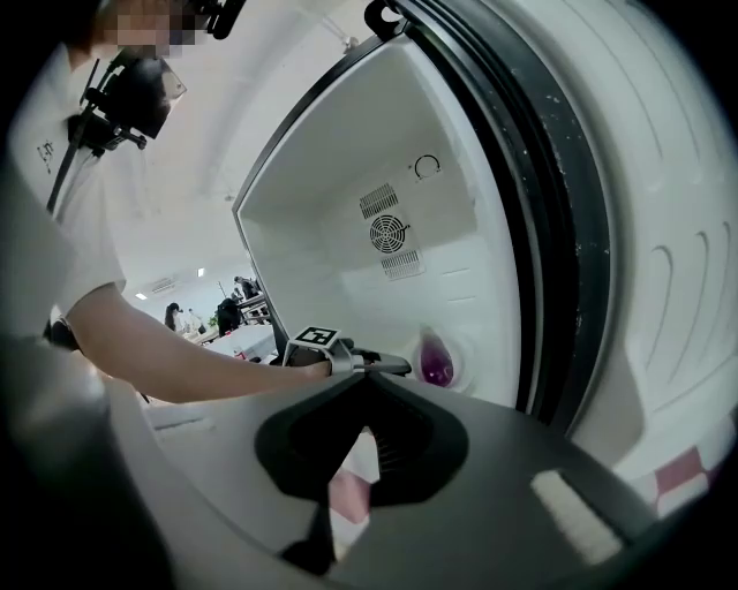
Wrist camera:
Query: How far off is the spot at pixel [376, 153] from whoever took this picture? Reply in plain English.
Result: Judging by eye, the spot at pixel [376, 153] is 26.0 centimeters from the camera.
Query: If I'm looking through this camera, how far away is the spot at pixel [247, 221]? Reply in plain English.
Result: The camera is separated from the spot at pixel [247, 221] by 30.8 centimeters.
Query: In three-dimensional space, how far apart are the spot at pixel [330, 195] and the spot at pixel [278, 234]? Reply in plain English.
Result: Measured in 3D, the distance from the spot at pixel [330, 195] to the spot at pixel [278, 234] is 15.0 centimeters.
Query: Estimate the real-world distance between the spot at pixel [386, 319] and the spot at pixel [444, 179]. Reply in plain English.
Result: Measured point to point, the spot at pixel [386, 319] and the spot at pixel [444, 179] are 35.7 centimeters apart.
Query: Is the spot at pixel [444, 179] further away from the camera than the spot at pixel [330, 195]? True or false?
Result: False
Query: Compared with the spot at pixel [386, 319], is the spot at pixel [278, 234] closer to the camera? True or false?
Result: True
